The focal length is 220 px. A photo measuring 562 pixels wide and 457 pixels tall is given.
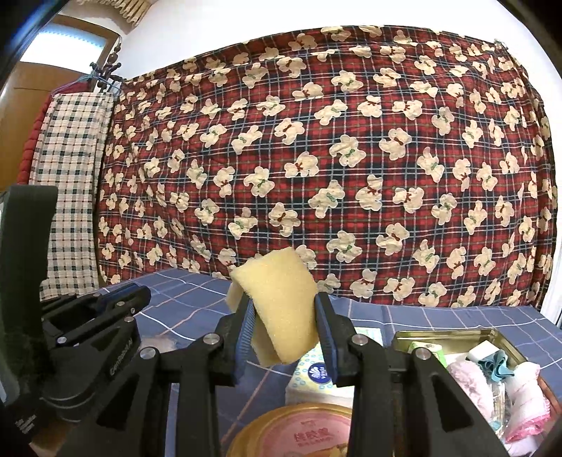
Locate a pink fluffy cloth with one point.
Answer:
[471, 387]

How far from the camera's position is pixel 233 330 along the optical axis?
86 mm

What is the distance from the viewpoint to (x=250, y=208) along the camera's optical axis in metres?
0.49

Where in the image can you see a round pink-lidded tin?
[302, 434]

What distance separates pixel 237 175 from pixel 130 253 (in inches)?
22.22

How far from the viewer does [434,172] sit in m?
0.37

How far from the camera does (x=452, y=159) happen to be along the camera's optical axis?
35.4 centimetres

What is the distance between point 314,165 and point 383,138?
16.5 centimetres

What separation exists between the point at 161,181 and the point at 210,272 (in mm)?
316

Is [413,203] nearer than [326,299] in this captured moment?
No

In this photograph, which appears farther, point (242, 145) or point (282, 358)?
point (242, 145)

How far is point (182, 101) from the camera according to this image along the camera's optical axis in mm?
539

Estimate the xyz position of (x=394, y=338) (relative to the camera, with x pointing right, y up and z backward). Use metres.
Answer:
(0.142, -0.123, -0.231)

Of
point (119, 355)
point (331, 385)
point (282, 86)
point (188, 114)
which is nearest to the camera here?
point (119, 355)

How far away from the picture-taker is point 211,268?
0.58 meters

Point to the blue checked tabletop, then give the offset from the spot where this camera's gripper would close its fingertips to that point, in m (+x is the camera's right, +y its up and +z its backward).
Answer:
[197,316], offset (-0.155, -0.096, -0.217)

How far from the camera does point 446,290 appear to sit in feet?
1.33

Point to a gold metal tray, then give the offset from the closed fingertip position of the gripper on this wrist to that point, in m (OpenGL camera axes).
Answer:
[427, 336], offset (0.196, -0.093, -0.099)

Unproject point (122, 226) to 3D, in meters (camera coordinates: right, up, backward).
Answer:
(-0.639, 0.060, -0.678)

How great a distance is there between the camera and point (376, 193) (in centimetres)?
41.5

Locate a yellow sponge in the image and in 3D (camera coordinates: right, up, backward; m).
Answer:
[281, 309], at (-0.001, -0.036, -0.112)

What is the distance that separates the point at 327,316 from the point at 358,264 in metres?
0.39
